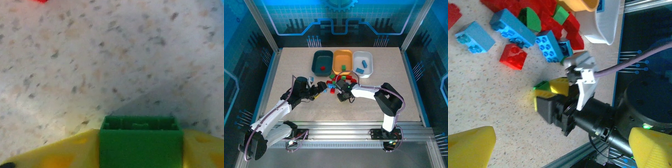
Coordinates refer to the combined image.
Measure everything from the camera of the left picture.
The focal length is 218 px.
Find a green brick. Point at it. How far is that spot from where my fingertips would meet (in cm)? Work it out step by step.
Where the fingertips would meet: at (139, 139), depth ≈ 9.3 cm
Green brick: at (140, 143), depth ≈ 8.1 cm
Forward = object depth - fingertip depth = 8.1 - 9.3 = -1.2 cm
Right of the fingertips ≈ 0.0 cm
Down from the fingertips ≈ -0.3 cm
Total distance = sqrt(forward^2 + right^2 + down^2) = sqrt((-1.2)^2 + 0.0^2 + (-0.3)^2) = 1.2 cm
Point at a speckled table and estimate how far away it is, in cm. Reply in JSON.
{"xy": [125, 40], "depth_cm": 9.2}
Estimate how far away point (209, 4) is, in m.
0.091
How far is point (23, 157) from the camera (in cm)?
6.6
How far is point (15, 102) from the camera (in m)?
0.094
